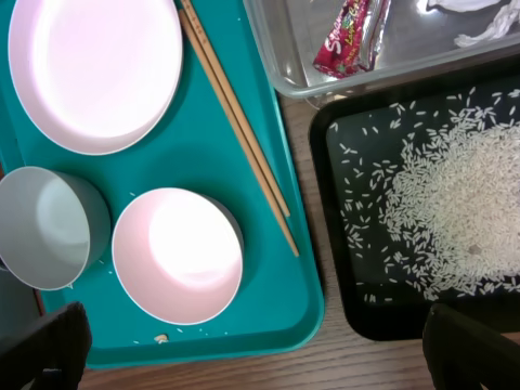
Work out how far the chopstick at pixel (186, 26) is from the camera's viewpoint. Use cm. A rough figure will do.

30 centimeters

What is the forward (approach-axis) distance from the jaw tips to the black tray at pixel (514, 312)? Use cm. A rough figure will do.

14 centimeters

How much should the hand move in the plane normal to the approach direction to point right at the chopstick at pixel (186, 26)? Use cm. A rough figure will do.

left: 6 centimeters, then up: 8 centimeters

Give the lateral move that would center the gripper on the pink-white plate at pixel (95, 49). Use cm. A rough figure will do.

left: 15 centimeters

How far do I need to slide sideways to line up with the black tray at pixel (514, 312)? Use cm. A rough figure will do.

right: 20 centimeters

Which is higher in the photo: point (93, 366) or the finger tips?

the finger tips

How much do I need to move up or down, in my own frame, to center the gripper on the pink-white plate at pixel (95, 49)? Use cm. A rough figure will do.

up: 6 centimeters

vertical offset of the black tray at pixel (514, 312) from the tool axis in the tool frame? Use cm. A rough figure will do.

down: 12 centimeters

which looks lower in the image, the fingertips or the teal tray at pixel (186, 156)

the fingertips

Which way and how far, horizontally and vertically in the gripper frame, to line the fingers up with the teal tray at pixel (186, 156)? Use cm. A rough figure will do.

left: 6 centimeters, then down: 3 centimeters

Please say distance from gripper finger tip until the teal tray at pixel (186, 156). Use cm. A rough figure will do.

25 centimeters

